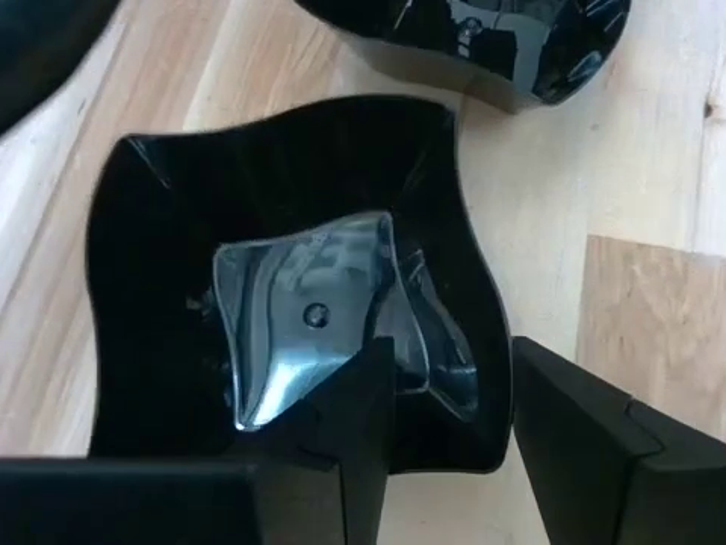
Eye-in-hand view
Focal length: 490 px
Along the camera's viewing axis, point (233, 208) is 13.5 cm out.
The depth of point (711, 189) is 13.3 cm.
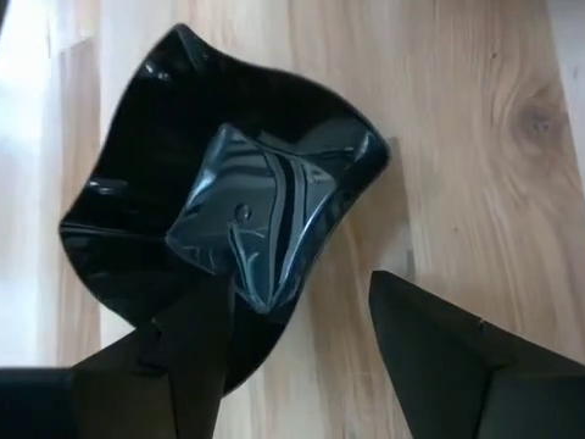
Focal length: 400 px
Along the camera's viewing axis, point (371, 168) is 11.0 cm out.
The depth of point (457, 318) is 7.8 cm.
